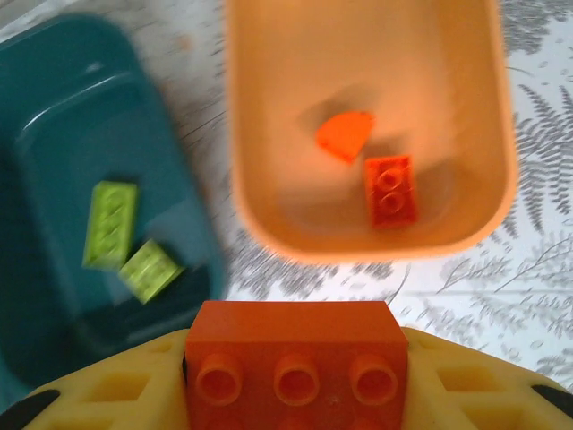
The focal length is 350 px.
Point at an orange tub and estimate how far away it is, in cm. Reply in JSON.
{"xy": [260, 134], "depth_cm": 27.1}
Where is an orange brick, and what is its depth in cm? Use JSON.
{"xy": [295, 345], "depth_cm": 6.7}
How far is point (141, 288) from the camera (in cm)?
25.9
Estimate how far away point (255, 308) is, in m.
0.08
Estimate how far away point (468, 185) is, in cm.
23.3
